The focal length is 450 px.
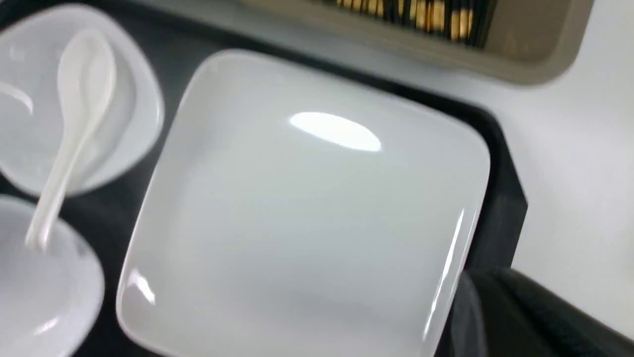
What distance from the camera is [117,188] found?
13.54 inches

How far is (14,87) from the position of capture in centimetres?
32.1

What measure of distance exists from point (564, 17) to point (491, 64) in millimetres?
54

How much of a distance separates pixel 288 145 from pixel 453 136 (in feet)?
0.41

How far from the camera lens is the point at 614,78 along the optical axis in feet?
1.22

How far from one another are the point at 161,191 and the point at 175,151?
3.1 cm

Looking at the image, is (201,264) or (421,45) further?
(201,264)

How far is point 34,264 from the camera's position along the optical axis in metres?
0.34

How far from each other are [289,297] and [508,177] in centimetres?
19.0

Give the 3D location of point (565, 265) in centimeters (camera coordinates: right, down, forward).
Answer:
(19.4, 6.3, 36.6)

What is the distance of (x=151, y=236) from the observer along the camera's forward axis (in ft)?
1.10

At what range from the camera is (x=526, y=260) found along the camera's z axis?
365 mm

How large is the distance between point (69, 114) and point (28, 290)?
0.14 metres

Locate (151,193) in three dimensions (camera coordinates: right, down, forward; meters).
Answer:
(-0.129, 0.005, 0.334)

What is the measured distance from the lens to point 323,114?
0.34 metres

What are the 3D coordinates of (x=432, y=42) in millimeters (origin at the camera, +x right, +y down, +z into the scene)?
(65, -89, 278)

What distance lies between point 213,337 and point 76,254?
118 mm

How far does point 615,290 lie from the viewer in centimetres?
36.7

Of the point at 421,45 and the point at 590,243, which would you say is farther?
the point at 590,243

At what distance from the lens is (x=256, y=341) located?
342 millimetres
